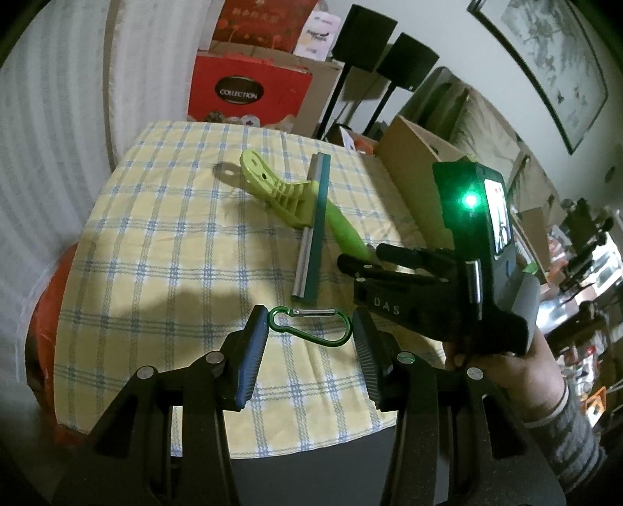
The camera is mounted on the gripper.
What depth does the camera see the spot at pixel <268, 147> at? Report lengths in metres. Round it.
~0.31 m

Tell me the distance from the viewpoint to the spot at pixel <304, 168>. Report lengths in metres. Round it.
~0.31 m

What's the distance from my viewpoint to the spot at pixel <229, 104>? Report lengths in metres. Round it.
~0.49 m

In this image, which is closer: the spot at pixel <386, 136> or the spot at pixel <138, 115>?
The spot at pixel <138, 115>

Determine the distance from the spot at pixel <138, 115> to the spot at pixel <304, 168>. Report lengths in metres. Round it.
~0.26 m

